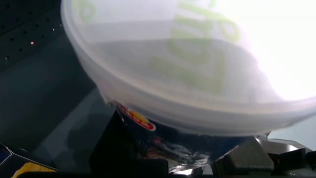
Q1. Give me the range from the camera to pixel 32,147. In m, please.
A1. Roughly 0.229 metres

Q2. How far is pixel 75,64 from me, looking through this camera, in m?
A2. Roughly 0.320 metres

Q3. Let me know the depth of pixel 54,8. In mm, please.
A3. Roughly 326 millimetres

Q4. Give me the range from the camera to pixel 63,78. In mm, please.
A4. Roughly 298 millimetres

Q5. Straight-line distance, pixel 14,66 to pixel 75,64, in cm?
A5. Roughly 10.3 centimetres

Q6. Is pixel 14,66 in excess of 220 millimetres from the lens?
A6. Yes

